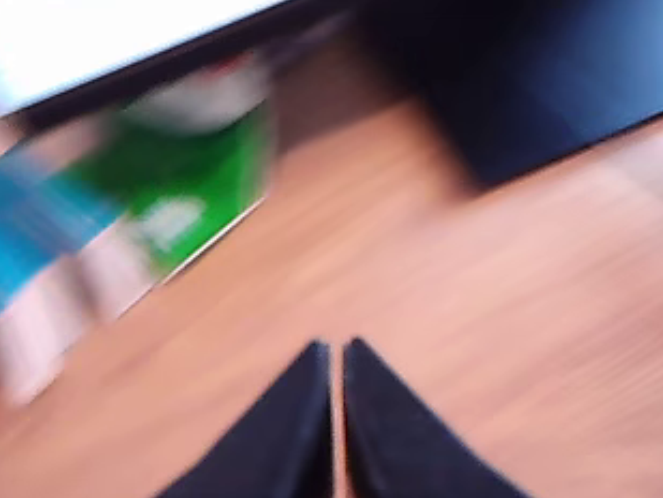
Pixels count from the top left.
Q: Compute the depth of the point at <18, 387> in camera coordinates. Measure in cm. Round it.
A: About 46 centimetres.
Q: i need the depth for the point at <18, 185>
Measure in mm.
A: About 493 millimetres.
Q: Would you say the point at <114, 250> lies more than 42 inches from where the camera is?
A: No
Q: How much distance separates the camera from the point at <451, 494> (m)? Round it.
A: About 0.09 metres from the camera.
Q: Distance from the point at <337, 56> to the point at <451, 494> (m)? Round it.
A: It's about 0.51 metres.
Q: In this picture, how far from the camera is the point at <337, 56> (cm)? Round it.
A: 59 centimetres.
